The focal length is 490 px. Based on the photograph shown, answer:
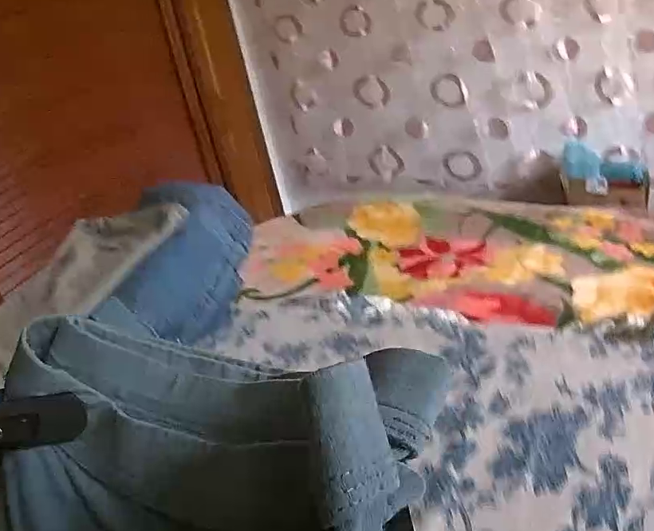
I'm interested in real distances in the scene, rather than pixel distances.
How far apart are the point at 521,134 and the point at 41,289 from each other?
183.6 cm

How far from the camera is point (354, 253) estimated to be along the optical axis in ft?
3.687

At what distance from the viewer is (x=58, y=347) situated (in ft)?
0.575

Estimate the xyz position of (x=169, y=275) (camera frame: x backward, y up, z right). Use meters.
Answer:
(-0.372, -0.004, -0.122)

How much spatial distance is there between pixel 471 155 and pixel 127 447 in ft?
6.549

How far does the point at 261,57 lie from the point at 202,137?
1104 mm

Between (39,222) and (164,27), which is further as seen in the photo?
(164,27)

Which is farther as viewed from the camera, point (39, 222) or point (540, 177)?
point (540, 177)

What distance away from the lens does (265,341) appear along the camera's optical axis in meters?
0.404

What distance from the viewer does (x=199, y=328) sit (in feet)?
1.317

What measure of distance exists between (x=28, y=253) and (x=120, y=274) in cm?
67.9

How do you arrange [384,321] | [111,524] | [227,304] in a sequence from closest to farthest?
[111,524] < [384,321] < [227,304]

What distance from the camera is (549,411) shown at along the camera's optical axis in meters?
0.257

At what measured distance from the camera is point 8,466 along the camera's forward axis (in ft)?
0.463

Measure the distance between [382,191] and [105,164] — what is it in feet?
4.630

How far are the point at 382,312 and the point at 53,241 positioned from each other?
0.806 m

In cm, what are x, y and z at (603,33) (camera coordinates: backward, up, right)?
(-148.4, 92.8, 96.6)

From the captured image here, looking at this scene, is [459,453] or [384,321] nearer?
[459,453]

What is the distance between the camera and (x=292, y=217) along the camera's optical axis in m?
1.356

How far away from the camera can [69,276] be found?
0.366 meters

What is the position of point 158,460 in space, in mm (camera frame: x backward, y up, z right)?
(-141, -59, -54)

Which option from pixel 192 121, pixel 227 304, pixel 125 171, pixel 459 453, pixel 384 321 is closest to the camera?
pixel 459 453

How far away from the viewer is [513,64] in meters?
1.712
